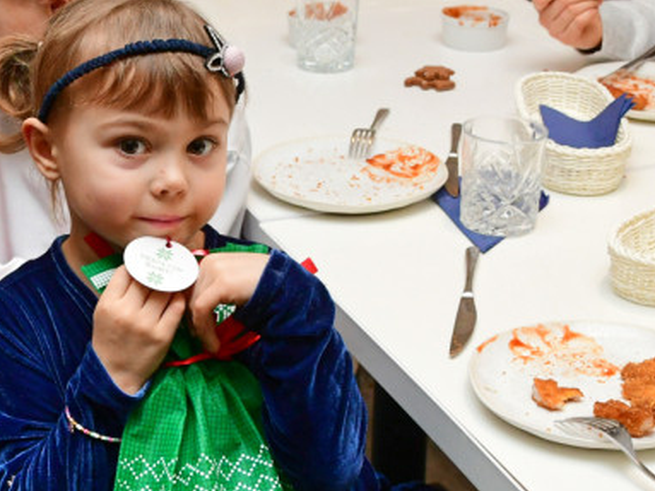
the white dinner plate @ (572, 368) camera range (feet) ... 6
